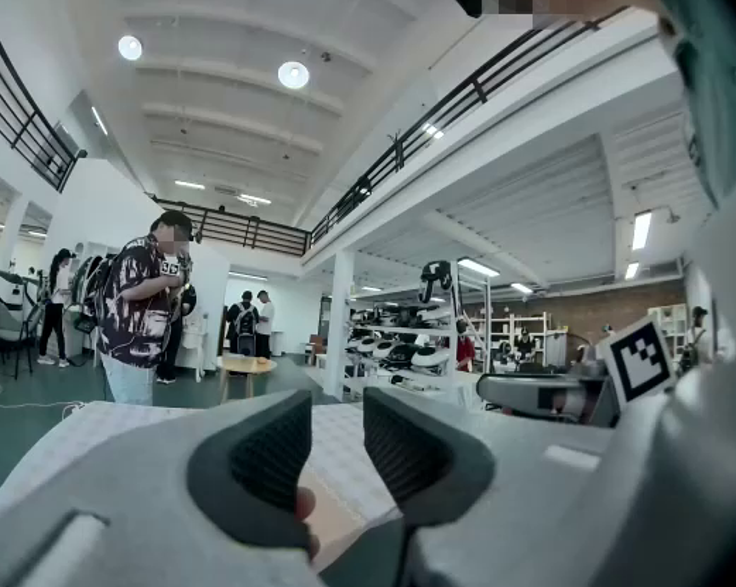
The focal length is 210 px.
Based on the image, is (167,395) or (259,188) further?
(259,188)

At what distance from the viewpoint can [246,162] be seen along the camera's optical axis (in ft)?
17.38

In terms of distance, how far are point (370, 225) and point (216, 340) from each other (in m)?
3.11

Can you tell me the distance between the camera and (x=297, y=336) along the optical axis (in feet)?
19.62

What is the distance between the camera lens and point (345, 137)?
14.296 ft

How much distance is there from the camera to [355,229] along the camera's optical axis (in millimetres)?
3164

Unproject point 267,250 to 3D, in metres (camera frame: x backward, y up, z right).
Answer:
(-5.107, 1.137, -2.603)

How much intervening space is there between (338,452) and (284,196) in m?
8.24

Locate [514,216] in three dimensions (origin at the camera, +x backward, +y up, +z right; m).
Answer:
(-2.579, 1.033, 2.032)

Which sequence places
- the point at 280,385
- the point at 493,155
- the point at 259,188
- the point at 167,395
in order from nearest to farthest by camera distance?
the point at 493,155 → the point at 167,395 → the point at 280,385 → the point at 259,188

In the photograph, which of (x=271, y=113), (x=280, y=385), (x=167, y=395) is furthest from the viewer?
(x=271, y=113)

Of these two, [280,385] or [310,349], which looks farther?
[310,349]

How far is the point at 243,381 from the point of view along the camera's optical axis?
3.14m

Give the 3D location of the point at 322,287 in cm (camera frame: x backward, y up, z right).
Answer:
(-651.2, 19.8, -140.3)

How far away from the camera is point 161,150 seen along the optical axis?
3.86 metres

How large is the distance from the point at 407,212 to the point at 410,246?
5.460 ft

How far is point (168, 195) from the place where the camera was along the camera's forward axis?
4.89 meters

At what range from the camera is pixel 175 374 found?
245.0cm

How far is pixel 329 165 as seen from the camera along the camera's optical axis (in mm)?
5071

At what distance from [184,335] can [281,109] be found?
5455 mm

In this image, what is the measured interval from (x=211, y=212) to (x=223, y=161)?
2.20 meters

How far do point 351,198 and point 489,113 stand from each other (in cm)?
311.3

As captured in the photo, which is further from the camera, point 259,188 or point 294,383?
point 259,188
